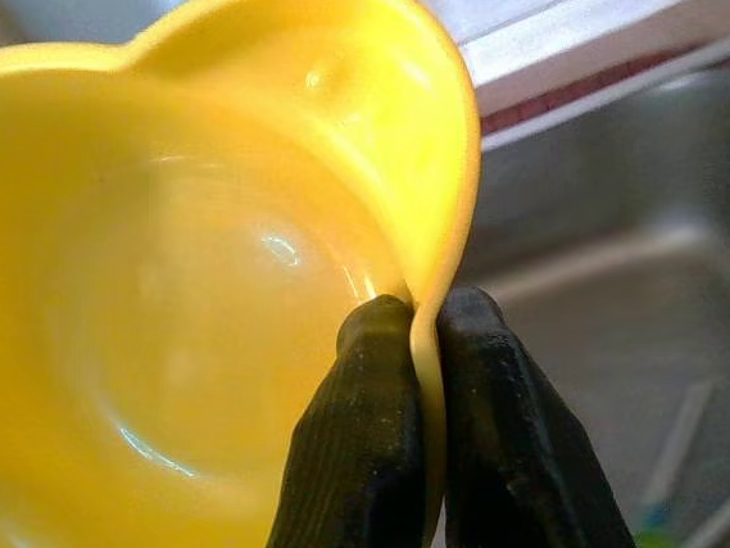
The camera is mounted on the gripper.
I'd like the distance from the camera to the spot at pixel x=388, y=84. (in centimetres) The camera is 8.5 cm from the spot at pixel x=388, y=84.
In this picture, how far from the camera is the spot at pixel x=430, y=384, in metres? Estimated at 0.068 m.
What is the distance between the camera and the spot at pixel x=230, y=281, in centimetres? Somewhere near 12.0 cm.
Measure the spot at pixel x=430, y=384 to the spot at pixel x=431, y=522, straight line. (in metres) Looks like 0.018 m.
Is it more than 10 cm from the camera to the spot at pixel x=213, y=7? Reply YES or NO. NO
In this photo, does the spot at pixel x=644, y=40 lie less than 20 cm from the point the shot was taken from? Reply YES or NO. NO
